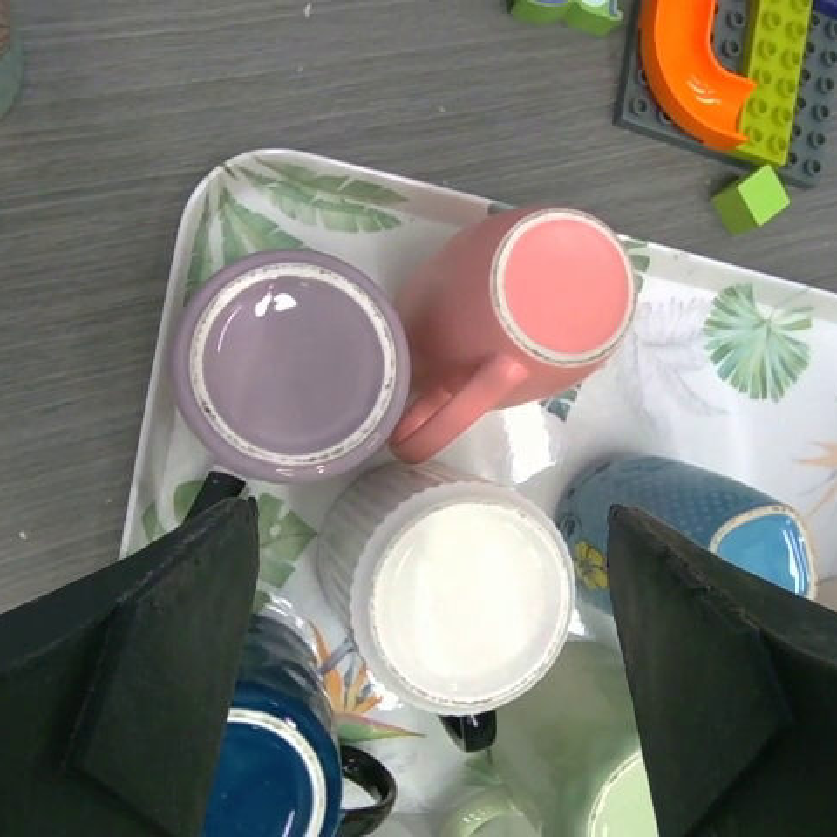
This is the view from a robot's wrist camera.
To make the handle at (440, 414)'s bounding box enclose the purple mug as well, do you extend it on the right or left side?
left
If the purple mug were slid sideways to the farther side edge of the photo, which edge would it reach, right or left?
right
